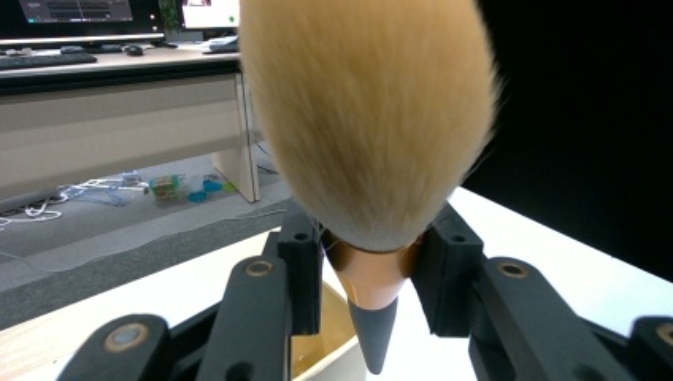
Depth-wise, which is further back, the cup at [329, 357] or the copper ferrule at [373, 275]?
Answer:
cup
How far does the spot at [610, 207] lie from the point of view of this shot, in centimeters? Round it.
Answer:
62
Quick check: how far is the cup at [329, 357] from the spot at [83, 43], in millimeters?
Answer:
1767
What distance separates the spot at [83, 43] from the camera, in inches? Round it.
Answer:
56
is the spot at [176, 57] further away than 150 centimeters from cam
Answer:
no
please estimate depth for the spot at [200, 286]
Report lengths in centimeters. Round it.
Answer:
42
